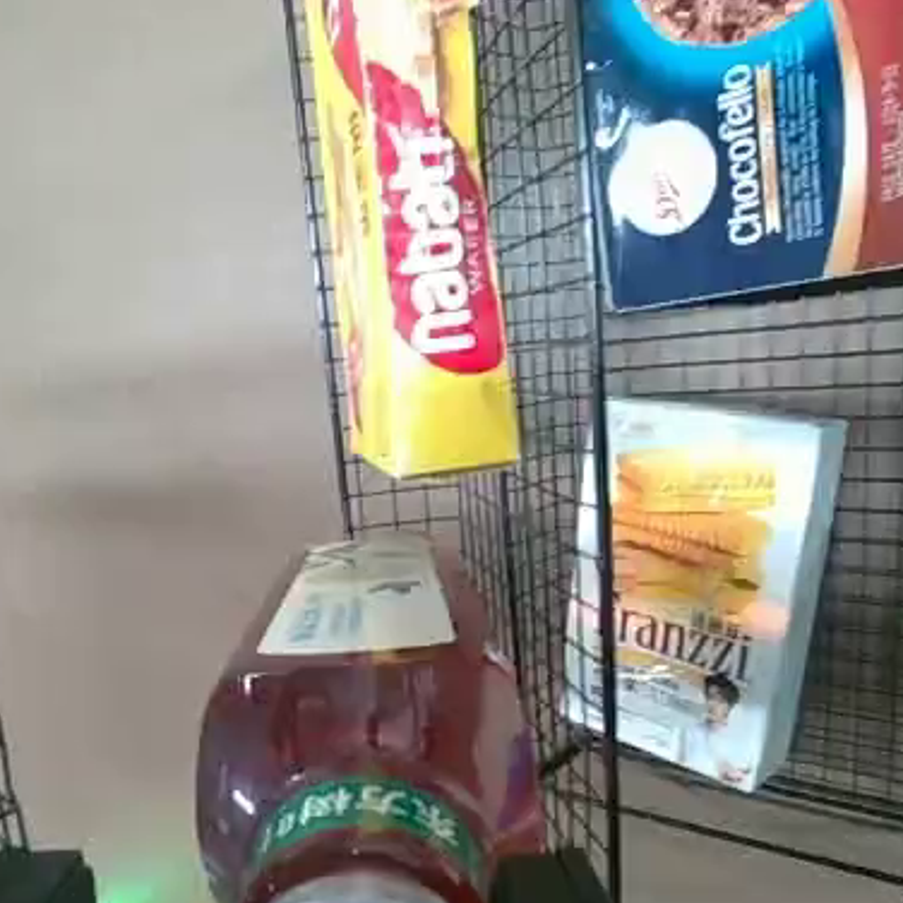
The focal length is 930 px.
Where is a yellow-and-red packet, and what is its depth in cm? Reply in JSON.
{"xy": [419, 234], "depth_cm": 24.0}
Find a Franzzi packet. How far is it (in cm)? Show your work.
Position in the image: (704, 594)
Opposite edges: (671, 761), (721, 409)
Apparent size = sqrt((721 - 671)**2 + (761 - 409)**2) = 356 px
Actual size ~ 15.6 cm
Depth = focal length * actual size / apparent size = 930 * 15.6 / 356 = 40.8 cm
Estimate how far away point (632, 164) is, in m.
0.36
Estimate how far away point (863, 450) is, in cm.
37.9
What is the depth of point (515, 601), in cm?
50.9
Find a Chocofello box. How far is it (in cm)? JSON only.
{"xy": [764, 138], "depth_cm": 32.3}
